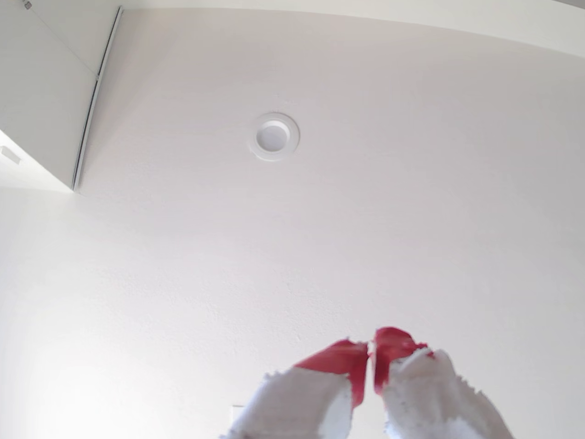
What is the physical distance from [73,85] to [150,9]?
130mm

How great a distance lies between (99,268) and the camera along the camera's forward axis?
0.498 metres

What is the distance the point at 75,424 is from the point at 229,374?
16.4 cm

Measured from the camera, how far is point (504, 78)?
1.723ft

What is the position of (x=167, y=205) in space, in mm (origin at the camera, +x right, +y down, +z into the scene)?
(-114, -13, 507)

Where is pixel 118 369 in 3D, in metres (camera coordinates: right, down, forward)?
(-0.160, 0.136, 0.480)

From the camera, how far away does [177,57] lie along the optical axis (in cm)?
53.7

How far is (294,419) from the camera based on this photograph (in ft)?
0.285

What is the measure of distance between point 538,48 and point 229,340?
43.3 cm

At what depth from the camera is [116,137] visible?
52.3cm

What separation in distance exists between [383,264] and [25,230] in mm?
350

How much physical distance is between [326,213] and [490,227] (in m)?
0.151

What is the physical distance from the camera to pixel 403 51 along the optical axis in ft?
1.746

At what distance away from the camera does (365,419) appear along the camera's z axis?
0.462 m

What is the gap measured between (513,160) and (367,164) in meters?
0.143

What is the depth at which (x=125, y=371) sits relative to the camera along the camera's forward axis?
18.86 inches

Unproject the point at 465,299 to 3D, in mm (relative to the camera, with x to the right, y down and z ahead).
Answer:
(153, 71, 483)

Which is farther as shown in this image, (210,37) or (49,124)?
(210,37)

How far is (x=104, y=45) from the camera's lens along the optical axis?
53.6 cm
